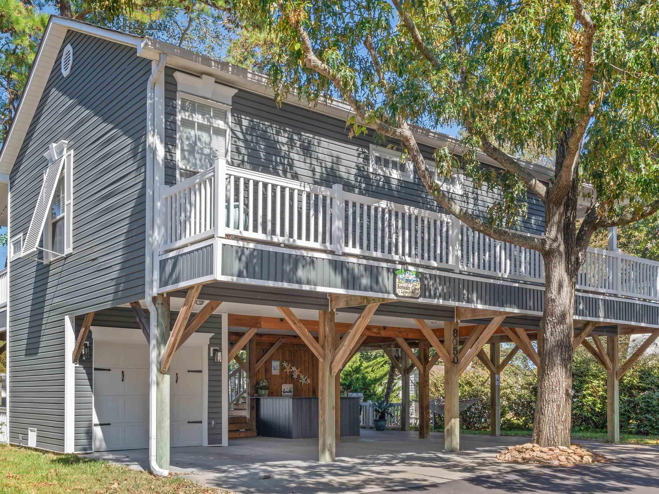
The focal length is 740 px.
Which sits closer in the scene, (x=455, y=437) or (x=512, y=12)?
(x=512, y=12)

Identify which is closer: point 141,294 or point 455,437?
point 141,294

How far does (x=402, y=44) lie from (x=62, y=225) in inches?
278

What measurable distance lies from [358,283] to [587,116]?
398 centimetres

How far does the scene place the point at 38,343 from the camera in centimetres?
1387

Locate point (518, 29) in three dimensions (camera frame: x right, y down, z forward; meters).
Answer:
(2.36, -2.72, 9.29)

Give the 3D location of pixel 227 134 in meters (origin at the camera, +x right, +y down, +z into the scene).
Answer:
(-1.58, -1.74, 11.40)

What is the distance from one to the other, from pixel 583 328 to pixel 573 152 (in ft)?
17.8

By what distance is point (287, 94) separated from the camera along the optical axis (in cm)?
1071

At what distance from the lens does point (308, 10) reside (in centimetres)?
1011

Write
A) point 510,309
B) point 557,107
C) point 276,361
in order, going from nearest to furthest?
point 557,107 < point 510,309 < point 276,361

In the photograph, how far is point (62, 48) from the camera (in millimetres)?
14019

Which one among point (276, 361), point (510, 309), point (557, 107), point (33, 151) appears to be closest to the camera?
point (557, 107)

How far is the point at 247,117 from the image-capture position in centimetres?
1174

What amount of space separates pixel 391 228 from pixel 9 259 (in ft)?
30.4

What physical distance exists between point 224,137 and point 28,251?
5.16 metres

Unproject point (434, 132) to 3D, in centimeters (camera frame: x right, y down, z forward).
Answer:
(199, -217, 1408)

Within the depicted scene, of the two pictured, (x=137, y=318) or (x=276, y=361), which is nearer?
(x=137, y=318)

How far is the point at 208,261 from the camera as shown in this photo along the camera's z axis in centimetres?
881

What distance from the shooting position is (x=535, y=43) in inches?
367

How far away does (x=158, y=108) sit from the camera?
10.6 meters

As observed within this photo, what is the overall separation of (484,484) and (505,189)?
4.75m

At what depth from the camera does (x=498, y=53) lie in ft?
31.9
